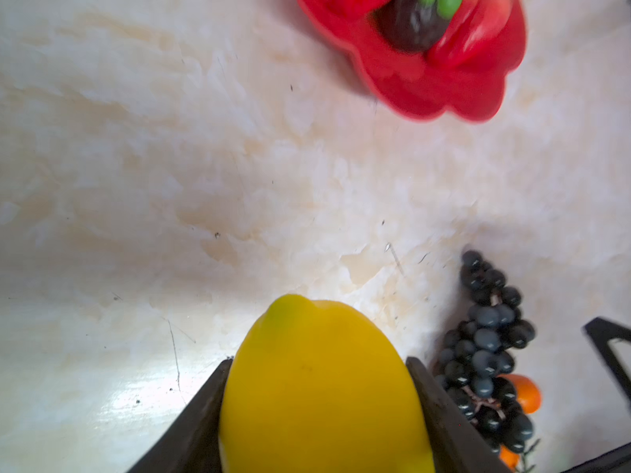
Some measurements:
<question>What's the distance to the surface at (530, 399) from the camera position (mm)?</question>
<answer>It's about 253 mm away.</answer>
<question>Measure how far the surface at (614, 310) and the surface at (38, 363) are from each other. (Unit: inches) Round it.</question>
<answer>26 in</answer>
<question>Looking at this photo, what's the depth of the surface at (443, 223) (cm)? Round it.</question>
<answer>The depth is 27 cm.</answer>
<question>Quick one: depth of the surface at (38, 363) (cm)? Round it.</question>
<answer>That's 14 cm.</answer>
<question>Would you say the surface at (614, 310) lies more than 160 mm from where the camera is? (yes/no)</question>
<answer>yes</answer>
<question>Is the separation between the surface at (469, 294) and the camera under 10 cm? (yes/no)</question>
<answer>no</answer>
